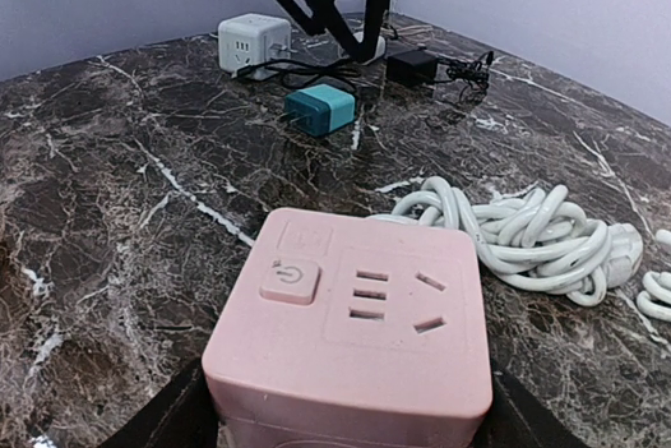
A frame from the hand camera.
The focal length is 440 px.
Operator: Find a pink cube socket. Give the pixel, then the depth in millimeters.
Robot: x=352, y=340, 85 mm
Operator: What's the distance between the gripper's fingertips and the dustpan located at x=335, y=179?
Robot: I can't tell, because I don't see any dustpan.
